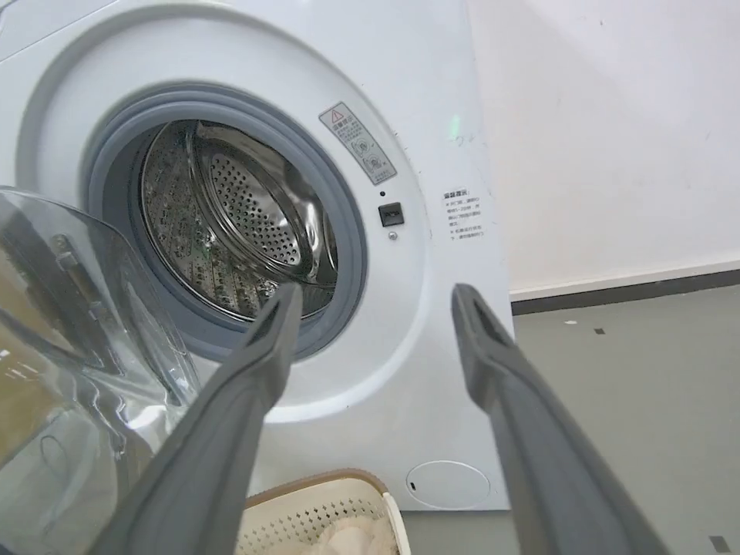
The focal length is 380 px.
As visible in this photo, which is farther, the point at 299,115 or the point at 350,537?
the point at 350,537

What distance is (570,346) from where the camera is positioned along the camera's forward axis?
0.81 meters

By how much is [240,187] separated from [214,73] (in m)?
0.43

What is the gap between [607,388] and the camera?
69.6 centimetres

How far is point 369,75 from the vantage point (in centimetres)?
30.2

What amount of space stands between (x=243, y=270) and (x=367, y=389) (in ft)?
1.43

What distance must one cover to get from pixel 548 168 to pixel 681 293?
1.447 feet

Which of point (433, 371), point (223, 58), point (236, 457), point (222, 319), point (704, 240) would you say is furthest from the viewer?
point (704, 240)

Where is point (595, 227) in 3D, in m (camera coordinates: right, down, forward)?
(0.480, -0.105, 0.794)

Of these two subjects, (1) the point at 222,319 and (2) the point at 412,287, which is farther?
(1) the point at 222,319

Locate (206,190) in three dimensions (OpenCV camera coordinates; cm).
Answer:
(-32.9, -17.4, 75.6)

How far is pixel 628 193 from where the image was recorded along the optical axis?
0.75 metres

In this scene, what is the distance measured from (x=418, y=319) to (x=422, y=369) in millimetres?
63

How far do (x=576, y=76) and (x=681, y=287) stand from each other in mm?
528

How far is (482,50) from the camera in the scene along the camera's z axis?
0.67m

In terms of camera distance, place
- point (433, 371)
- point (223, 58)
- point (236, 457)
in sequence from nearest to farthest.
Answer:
point (236, 457), point (223, 58), point (433, 371)

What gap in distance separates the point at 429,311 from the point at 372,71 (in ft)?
0.76

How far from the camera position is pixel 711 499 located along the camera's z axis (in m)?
0.49

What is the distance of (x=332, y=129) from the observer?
13.46 inches

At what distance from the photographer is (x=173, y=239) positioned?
663mm

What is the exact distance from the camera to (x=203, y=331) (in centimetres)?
50.2

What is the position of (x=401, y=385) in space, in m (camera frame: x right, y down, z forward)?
(0.038, 0.129, 0.446)

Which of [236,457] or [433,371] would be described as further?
[433,371]
